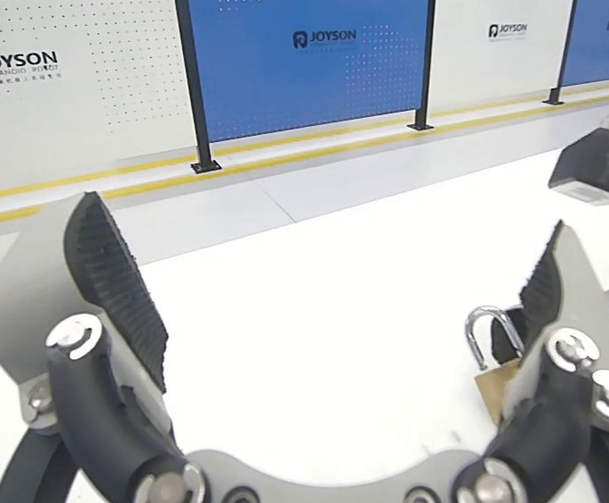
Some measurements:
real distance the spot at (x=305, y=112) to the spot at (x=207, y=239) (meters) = 1.08
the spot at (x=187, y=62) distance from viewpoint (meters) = 1.99
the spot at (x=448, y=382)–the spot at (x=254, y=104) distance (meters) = 2.12
